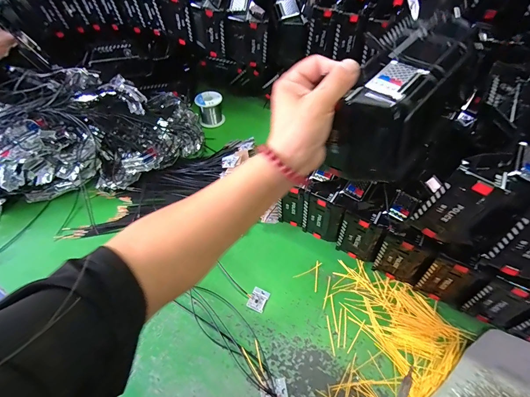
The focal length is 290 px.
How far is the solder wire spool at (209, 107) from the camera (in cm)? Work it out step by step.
Opposite edges: (209, 90), (209, 128)
Real size ≈ 9.2 cm
Apparent size = 128 - 90 = 38 px
Distance from the camera = focal length · real size / apparent size = 290 · 9.2 / 38 = 70.2 cm
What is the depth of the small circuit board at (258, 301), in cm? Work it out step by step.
Opposite edges: (262, 289), (252, 310)
Real size ≈ 3.4 cm
Apparent size = √((262 - 252)² + (310 - 289)²) = 23 px
Distance from the camera = focal length · real size / apparent size = 290 · 3.4 / 23 = 42.9 cm
